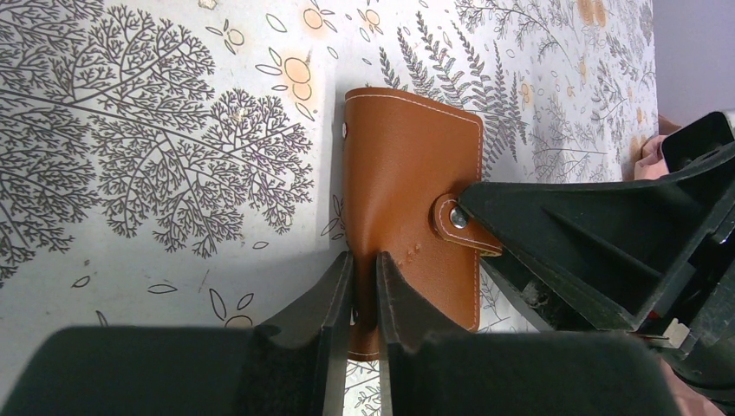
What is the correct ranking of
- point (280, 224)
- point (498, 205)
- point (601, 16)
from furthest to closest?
1. point (601, 16)
2. point (498, 205)
3. point (280, 224)

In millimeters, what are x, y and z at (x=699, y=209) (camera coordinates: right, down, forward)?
(137, -1, 153)

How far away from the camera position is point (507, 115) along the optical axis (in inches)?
9.56

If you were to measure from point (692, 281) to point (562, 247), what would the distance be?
52mm

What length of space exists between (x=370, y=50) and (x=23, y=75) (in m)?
0.121

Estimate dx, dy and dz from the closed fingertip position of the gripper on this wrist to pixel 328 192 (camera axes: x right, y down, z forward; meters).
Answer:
(-0.014, -0.026, 0.000)

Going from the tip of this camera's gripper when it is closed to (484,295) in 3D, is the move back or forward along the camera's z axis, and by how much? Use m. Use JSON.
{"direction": "forward", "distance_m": 0.069}

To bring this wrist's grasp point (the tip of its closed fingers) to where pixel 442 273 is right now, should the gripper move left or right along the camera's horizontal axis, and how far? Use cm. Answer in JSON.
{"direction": "right", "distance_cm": 3.5}

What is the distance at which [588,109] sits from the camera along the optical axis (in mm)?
336

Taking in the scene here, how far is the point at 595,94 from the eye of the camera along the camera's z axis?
1.144ft

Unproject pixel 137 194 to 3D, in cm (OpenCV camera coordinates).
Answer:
(-6.7, -0.5, 10.7)

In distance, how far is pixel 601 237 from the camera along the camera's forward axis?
0.157m

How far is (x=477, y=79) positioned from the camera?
0.727ft

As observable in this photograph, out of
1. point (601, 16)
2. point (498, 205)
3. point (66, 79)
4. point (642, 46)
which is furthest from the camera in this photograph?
point (642, 46)

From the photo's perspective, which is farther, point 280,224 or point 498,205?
point 498,205

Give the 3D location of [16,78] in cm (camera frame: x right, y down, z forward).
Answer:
(-8.7, -3.3, 9.1)

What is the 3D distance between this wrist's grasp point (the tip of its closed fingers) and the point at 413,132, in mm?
56

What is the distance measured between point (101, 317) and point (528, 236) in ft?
0.501

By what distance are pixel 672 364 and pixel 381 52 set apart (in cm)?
19.7

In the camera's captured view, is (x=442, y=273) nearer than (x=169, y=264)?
No

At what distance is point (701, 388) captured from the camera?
0.165 m

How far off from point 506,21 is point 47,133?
257 mm

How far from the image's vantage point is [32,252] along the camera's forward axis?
3.62 inches

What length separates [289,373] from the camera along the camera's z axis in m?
0.045

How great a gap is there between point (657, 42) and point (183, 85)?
66.4 centimetres

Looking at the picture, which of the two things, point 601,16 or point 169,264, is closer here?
point 169,264

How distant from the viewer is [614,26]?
1.302ft
